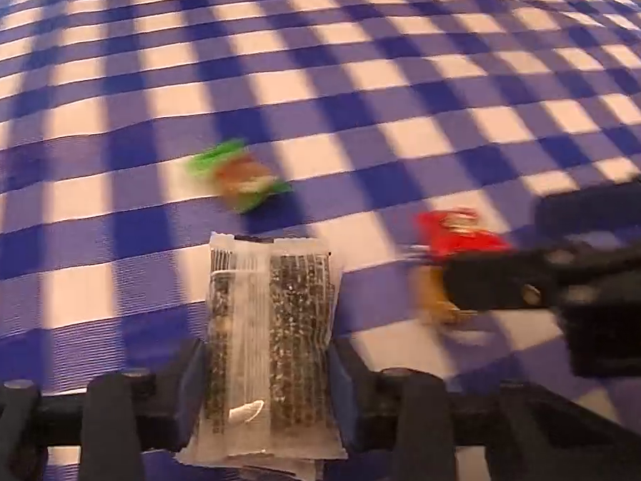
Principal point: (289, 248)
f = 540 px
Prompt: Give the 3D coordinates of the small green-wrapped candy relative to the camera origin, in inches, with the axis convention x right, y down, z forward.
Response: [-0.5, -0.7, 9.1]

